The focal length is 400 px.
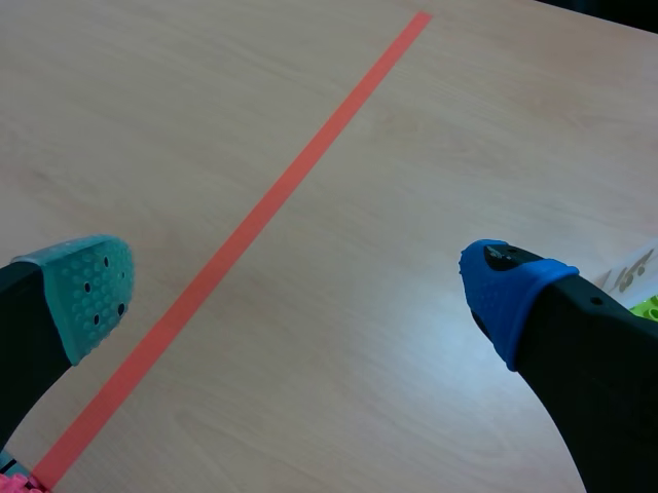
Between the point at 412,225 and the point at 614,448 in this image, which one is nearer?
the point at 614,448

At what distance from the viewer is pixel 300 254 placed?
1.142 feet

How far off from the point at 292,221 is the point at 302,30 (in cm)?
28.9

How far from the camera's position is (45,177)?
392 millimetres

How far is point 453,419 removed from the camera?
0.920ft

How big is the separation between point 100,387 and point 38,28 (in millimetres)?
489

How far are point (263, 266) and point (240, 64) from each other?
0.893 feet

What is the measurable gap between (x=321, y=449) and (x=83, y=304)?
0.226 m

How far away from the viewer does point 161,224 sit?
0.364 metres

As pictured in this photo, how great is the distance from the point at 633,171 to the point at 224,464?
441mm

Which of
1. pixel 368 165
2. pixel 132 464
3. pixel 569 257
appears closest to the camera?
pixel 132 464

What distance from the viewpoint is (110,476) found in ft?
0.874

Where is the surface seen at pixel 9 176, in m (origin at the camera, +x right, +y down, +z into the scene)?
(-0.322, -0.068, 0.392)

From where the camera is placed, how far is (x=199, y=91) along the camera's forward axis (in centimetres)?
45.0

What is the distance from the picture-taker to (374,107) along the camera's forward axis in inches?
17.10

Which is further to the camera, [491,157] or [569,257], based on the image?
[491,157]

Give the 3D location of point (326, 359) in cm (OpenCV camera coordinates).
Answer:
(-0.7, 8.7, 30.3)

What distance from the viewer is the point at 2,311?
0.073m

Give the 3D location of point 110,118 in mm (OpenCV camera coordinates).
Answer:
(-244, -137, 431)

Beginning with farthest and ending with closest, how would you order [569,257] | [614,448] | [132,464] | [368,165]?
1. [368,165]
2. [569,257]
3. [132,464]
4. [614,448]

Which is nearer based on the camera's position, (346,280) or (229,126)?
(346,280)

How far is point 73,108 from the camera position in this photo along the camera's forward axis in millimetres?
439

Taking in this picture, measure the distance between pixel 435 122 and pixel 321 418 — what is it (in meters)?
0.308
